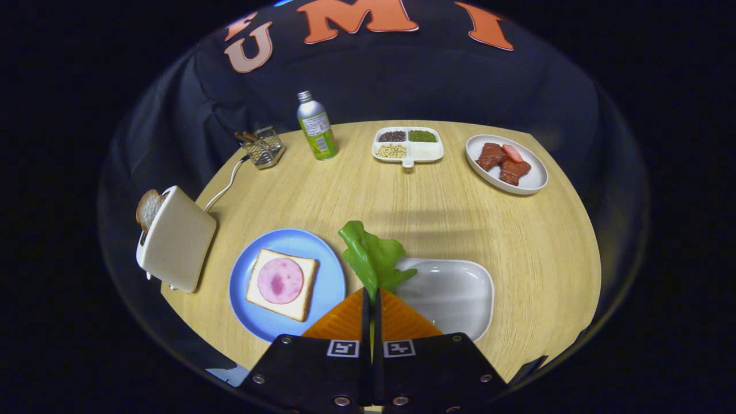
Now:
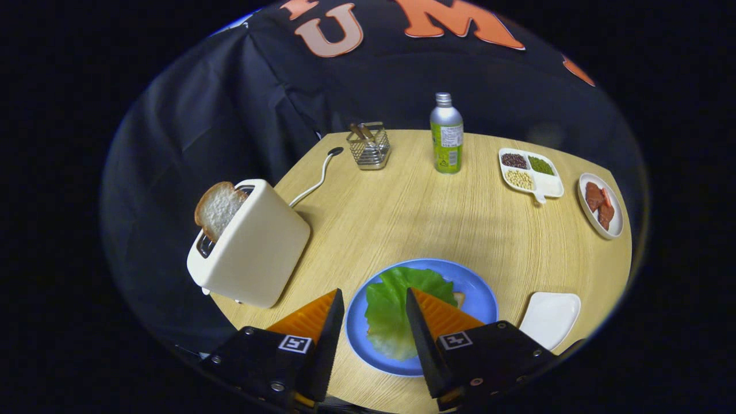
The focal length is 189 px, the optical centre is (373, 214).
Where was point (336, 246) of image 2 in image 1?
[232, 233]
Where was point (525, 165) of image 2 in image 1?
[403, 139]
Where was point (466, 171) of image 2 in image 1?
[341, 154]
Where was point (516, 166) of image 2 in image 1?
[391, 141]
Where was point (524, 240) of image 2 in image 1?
[388, 205]
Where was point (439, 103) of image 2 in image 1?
[301, 100]
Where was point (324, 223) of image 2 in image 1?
[227, 217]
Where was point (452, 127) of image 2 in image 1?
[311, 117]
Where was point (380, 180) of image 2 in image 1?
[270, 175]
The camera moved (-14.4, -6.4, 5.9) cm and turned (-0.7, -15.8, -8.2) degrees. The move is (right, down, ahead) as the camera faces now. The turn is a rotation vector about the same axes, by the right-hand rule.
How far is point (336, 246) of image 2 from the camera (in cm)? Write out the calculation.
Match in image 1: (232, 233)
Lens distortion: too large to triangulate
Estimated depth ~ 34.8 cm
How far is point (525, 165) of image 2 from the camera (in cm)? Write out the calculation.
Match in image 1: (403, 139)
Lens distortion: too large to triangulate
Estimated depth ~ 32.3 cm
